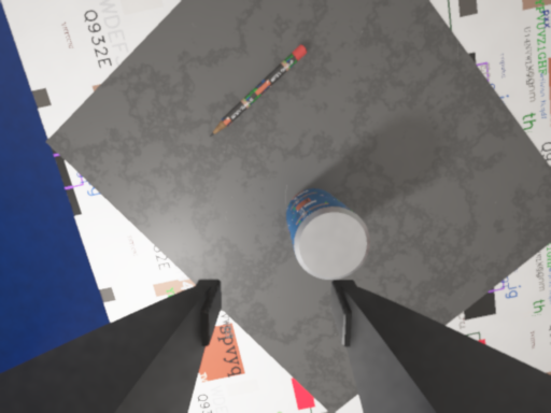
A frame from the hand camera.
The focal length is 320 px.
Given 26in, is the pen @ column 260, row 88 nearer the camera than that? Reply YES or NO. YES
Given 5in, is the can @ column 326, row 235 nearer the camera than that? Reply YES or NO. NO
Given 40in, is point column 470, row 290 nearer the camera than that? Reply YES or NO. YES
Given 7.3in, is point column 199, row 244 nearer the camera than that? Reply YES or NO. NO
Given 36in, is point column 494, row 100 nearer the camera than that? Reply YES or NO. YES
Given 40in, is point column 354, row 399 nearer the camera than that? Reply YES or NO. YES
